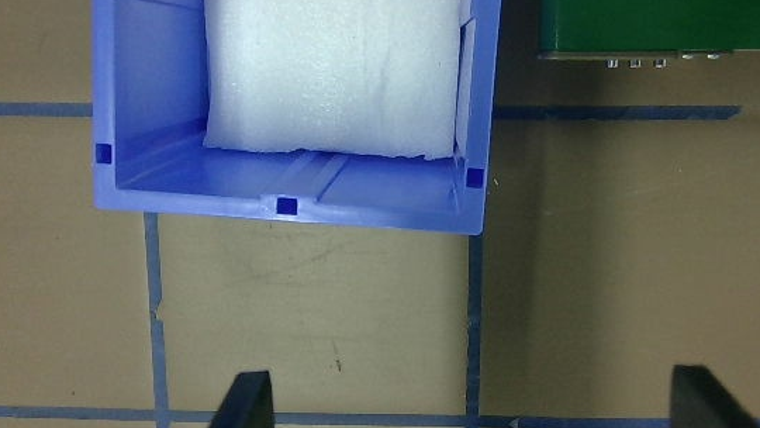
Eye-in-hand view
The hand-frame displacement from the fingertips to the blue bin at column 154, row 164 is 16.3 cm left, 2.6 cm up and 21.3 cm forward.
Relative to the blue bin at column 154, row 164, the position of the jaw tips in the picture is lower.
